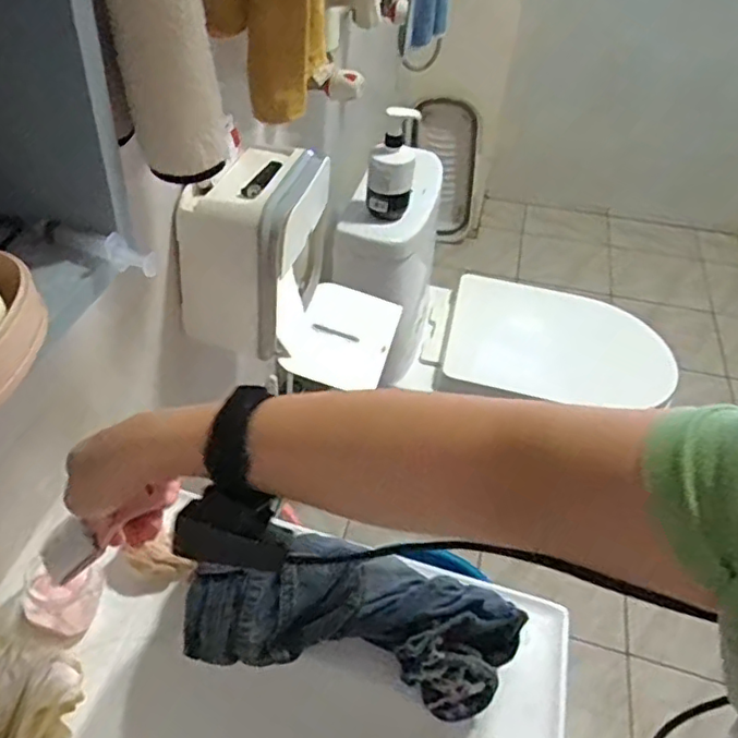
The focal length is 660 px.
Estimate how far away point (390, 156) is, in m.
1.076
